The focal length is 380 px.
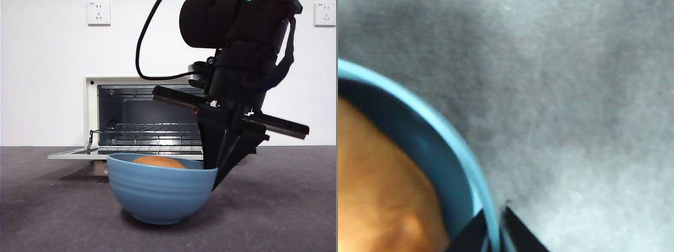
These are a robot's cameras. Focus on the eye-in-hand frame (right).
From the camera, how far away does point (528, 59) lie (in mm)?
146

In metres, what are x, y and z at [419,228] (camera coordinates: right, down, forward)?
(-0.028, 0.033, 0.123)

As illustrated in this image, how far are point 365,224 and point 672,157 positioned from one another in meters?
0.108

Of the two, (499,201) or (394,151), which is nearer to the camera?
(394,151)

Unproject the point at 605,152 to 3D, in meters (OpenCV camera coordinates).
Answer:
(0.038, 0.010, 0.146)

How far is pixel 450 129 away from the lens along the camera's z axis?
0.375 feet

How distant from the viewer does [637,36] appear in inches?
5.37

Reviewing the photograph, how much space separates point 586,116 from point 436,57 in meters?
0.064

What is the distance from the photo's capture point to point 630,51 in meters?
0.138

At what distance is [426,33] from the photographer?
0.504 ft

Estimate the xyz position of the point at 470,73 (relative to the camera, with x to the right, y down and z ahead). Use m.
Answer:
(-0.014, -0.021, 0.152)

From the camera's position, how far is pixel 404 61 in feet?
0.518

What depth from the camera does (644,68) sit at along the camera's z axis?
0.452 ft

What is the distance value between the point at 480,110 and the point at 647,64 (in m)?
0.064

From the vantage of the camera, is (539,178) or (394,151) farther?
(539,178)

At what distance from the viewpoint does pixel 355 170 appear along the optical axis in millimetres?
120

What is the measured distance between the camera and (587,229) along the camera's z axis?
153 mm

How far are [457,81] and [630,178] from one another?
77mm

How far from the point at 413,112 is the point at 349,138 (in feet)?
0.078

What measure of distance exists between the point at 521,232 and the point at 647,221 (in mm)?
64
